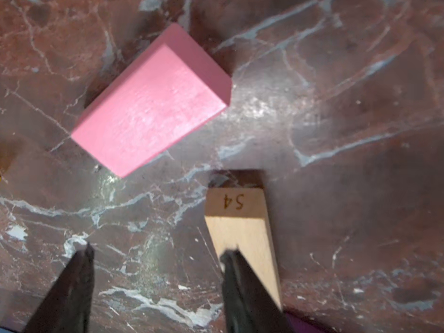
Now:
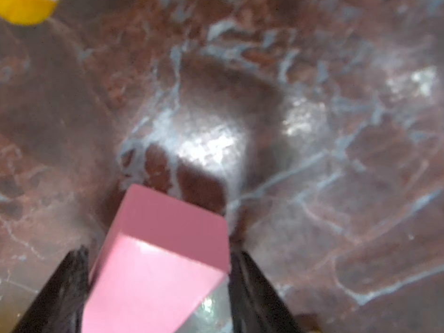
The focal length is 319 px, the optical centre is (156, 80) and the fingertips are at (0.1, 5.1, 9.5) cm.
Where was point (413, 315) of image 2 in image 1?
[339, 184]
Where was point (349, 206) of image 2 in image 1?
[319, 62]
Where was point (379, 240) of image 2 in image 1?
[333, 101]
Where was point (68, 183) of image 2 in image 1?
out of view
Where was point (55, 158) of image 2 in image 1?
out of view
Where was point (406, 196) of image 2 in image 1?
[365, 59]
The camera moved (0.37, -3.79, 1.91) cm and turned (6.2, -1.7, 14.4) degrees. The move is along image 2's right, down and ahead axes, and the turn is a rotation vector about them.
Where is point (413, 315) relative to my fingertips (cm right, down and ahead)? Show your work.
In image 1: (339, 184)
Lens distortion: small
With the camera's turn undone = (339, 184) rotated by (-6.2, 1.7, -14.4) degrees = (384, 172)
Shift in y = 172 - 315 = -143 px
Pixels from centre = 172 - 80 = 92 px
Depth = (focal length * move down - pixels from centre * move ahead) / shift = (319 * (-3.79) - 92 * 1.91) / (-143) = (-1209.01 - 175.72) / (-143) = -1384.73 / (-143) = 9.7 cm
Right of the camera ~ 7.9 cm
Down from the camera ~ 6.7 cm
Offset = (right, down, depth) - fingertips = (7.9, 6.7, 9.7) - (0.1, 5.1, 9.5) = (7.8, 1.6, 0.2) cm
Between the fingers? no
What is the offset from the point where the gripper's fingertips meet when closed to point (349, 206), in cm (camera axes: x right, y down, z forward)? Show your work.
In image 1: (319, 62)
Lens distortion: small
With the camera's turn undone = (319, 62) rotated by (-6.2, 1.7, -14.4) degrees = (324, 55)
Shift in y = 55 - 206 = -151 px
Pixels from centre = 55 - 80 = -25 px
Depth = (focal length * move down - pixels from centre * move ahead) / shift = (319 * (-3.79) - (-25) * 1.91) / (-151) = (-1209.01 - (-47.75)) / (-151) = -1161.26 / (-151) = 7.7 cm
Right of the camera ~ 4.7 cm
Down from the camera ~ 2.8 cm
Offset = (right, down, depth) - fingertips = (4.7, 2.8, 7.7) - (0.1, 5.1, 9.5) = (4.6, -2.3, -1.8) cm
Between the fingers? no
